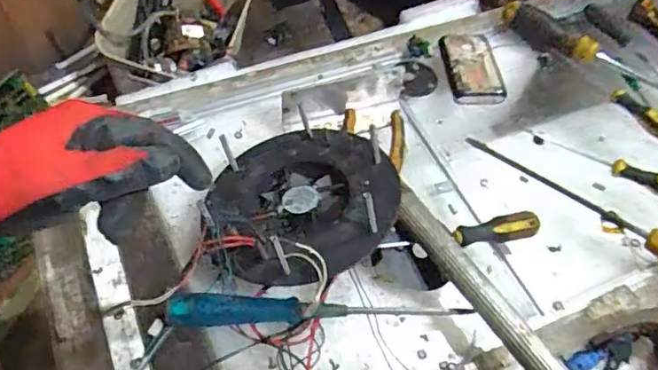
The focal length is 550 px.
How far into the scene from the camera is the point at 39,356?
0.699 meters

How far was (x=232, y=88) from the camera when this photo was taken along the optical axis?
61.0cm

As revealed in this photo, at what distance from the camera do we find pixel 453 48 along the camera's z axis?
0.637 metres

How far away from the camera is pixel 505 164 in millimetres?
571

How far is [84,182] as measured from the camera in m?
0.317

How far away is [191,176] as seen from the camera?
367 mm

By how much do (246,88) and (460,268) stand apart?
0.313m

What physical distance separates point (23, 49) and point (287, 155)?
0.694 meters

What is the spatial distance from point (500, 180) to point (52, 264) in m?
0.426

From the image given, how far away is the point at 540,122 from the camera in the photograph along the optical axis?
2.217 ft

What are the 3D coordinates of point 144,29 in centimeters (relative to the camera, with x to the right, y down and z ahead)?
(-29.7, -25.0, 89.0)

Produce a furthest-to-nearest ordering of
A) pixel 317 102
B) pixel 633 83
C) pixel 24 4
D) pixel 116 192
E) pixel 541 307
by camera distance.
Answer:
pixel 24 4, pixel 633 83, pixel 317 102, pixel 541 307, pixel 116 192

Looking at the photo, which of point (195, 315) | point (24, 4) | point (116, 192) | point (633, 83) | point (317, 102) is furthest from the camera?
point (24, 4)

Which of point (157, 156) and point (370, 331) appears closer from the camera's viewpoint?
point (157, 156)

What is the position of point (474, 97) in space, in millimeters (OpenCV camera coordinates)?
(159, -96, 605)

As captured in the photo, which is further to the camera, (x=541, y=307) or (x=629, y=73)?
(x=629, y=73)

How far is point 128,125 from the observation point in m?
0.346

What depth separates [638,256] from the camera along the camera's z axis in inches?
20.57

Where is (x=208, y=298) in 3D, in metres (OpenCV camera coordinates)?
(-0.096, 0.091, 0.442)

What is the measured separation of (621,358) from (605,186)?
6.81 inches

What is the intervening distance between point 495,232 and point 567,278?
0.081 m

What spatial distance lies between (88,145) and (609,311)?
440 millimetres

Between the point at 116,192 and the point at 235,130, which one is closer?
the point at 116,192
